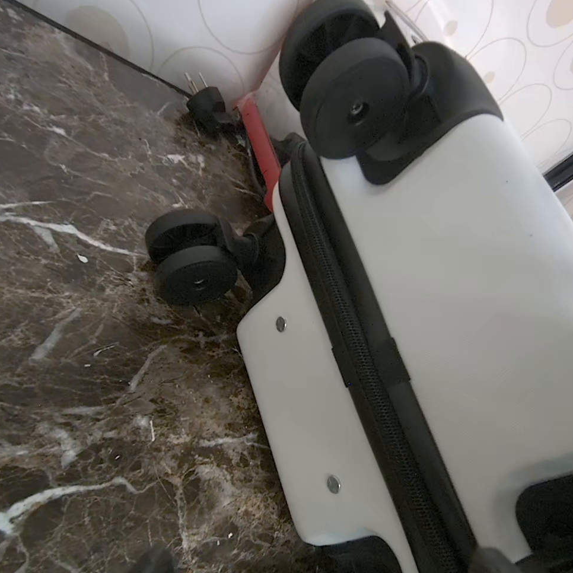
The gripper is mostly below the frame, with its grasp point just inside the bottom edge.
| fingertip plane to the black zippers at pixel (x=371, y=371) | 12.7 cm |
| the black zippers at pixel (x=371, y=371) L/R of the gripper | Right |
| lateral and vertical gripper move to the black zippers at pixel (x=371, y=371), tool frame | Right by 2.7 cm / down by 2.3 cm |
